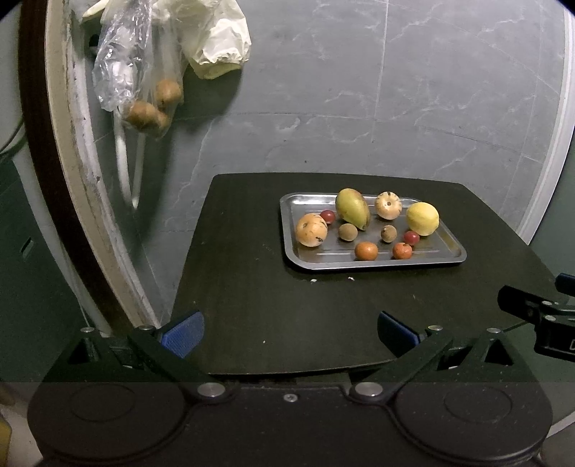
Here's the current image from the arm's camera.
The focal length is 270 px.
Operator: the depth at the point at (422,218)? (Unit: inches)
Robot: 15.4
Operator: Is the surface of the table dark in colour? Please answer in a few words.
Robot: Yes, it is dark.
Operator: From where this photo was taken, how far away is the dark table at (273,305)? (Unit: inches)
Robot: 11.4
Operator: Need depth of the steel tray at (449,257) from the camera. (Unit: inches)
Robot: 15.0
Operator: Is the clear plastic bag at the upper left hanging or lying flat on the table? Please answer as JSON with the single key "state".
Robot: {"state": "hanging"}
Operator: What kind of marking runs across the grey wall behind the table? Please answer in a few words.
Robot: Pale, marble-like veins
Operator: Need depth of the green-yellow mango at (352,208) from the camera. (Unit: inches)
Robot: 15.6
